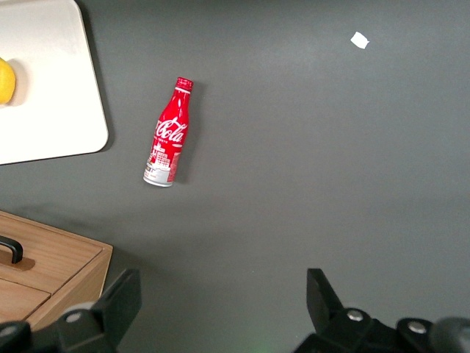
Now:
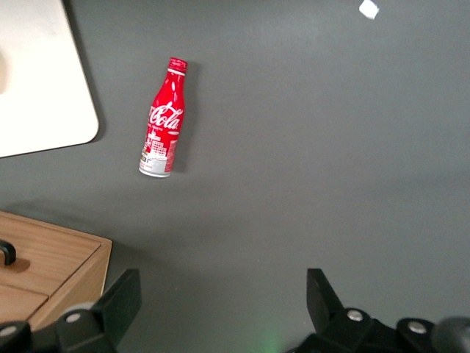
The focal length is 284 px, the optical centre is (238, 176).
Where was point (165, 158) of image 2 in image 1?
[168, 169]
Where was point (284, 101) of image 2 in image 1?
[281, 120]
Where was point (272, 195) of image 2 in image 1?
[268, 208]
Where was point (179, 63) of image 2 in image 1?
[186, 82]
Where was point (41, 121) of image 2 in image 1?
[55, 131]
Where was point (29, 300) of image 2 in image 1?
[32, 296]
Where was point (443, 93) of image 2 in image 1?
[429, 118]
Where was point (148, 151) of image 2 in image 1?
[153, 161]
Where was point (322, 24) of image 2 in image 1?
[317, 52]
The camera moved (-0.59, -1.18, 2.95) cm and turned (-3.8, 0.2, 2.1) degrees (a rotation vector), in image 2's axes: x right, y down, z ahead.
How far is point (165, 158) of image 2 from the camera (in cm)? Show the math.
In image 1: (168, 169)
Lens distortion: small
Corrected for the turn = (168, 169) rotated by (3.8, -0.2, -2.1) degrees = (166, 153)
Shift in y = 153 - 158 = -5 px, too small to triangulate
Depth by eye ~ 45.5 cm
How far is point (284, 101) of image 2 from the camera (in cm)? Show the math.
In image 1: (281, 120)
Lens distortion: small
Corrected for the turn = (281, 120) rotated by (3.8, -0.2, -2.1) degrees = (278, 99)
Shift in x = 278 - 284 = -6 px, too small to triangulate
Depth by eye ~ 47.3 cm
